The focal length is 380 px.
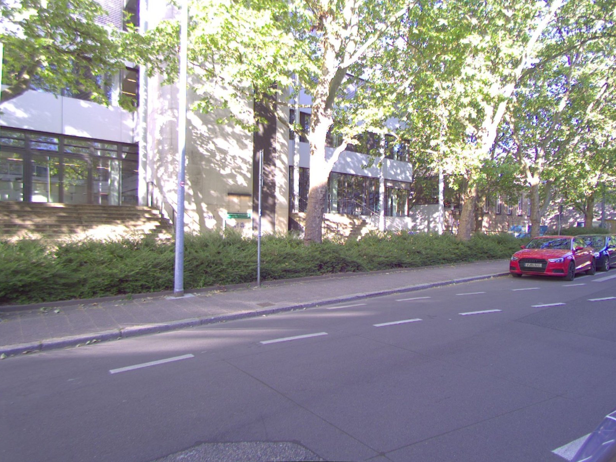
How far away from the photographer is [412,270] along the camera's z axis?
43.1 feet

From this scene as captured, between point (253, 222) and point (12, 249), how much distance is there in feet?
38.4

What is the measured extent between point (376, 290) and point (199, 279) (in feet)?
13.7

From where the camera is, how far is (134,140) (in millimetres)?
19406

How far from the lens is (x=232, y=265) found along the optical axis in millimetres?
9316

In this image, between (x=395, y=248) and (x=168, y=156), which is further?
(x=168, y=156)

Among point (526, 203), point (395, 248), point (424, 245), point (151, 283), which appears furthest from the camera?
point (526, 203)

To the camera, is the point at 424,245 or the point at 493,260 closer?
the point at 424,245

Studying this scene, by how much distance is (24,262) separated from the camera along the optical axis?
6940 mm

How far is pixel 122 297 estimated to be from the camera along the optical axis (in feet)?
24.6

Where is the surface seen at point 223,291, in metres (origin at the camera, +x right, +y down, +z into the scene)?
(-1.89, 1.30, 8.56)

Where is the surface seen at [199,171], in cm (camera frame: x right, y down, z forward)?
(-478, -250, 1683)

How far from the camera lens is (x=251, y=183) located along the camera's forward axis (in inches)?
727

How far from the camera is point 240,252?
9.89 m

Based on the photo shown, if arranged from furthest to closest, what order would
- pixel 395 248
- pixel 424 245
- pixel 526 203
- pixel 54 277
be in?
pixel 526 203 > pixel 424 245 > pixel 395 248 > pixel 54 277

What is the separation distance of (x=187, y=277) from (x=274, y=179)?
11492 millimetres

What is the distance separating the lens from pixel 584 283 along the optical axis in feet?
35.5

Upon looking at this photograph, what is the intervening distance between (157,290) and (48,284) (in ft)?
6.15

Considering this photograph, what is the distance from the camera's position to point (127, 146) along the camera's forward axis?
23.8 meters

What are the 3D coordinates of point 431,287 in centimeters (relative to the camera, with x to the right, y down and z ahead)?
(338, 149, 1047)

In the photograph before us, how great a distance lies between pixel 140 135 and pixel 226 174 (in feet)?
12.7

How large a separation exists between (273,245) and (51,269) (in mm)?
5275
